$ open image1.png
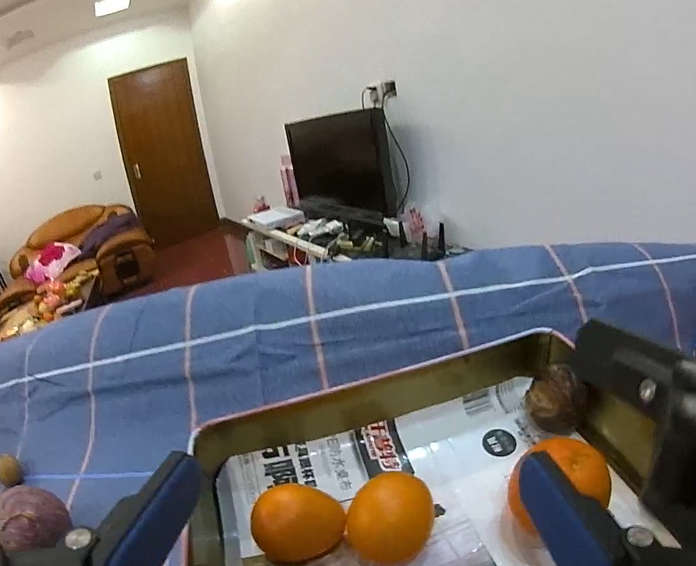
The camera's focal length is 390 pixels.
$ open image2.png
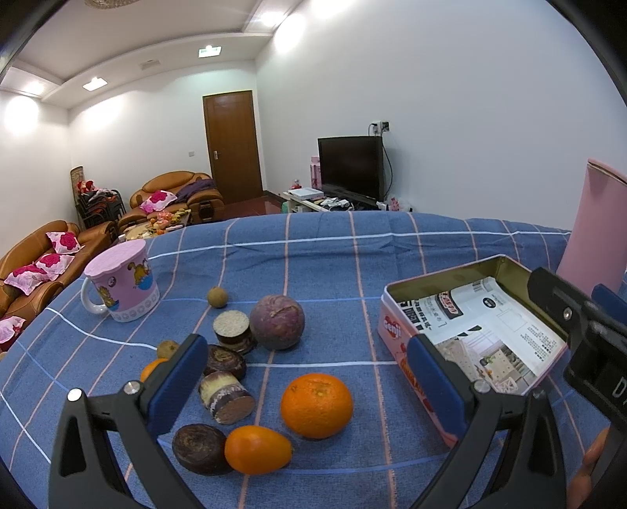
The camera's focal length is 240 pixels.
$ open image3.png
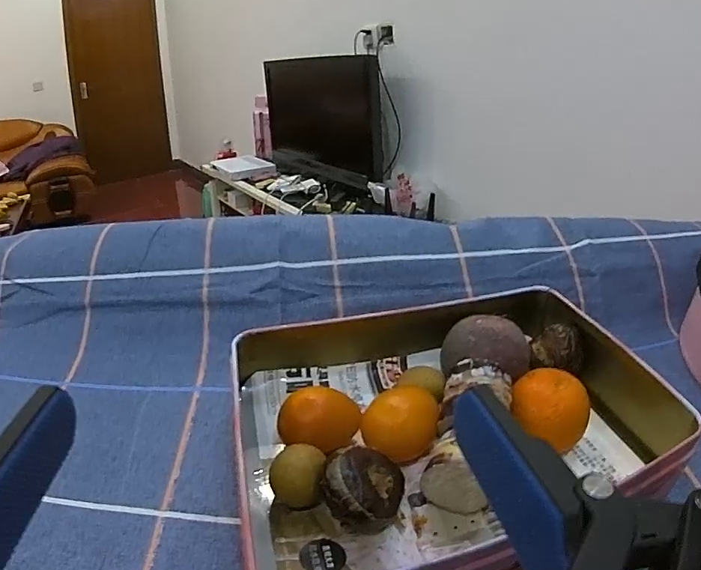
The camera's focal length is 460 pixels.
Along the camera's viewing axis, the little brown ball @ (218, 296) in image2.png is 263 mm out.
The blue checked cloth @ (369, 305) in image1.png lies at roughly 244 mm from the camera.
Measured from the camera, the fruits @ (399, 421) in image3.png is 203 mm away.
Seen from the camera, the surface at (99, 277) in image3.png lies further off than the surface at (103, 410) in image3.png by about 65 mm.
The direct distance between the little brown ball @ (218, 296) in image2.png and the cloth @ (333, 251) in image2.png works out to 153 mm.
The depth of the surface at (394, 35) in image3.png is 1452 mm.
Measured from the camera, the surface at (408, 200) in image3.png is 1476 mm away.
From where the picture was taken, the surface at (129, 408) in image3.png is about 237 mm away.
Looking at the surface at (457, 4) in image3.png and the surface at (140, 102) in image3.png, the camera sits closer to the surface at (457, 4) in image3.png.
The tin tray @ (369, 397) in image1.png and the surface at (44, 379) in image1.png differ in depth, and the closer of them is the tin tray @ (369, 397) in image1.png.
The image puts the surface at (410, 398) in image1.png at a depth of 194 mm.
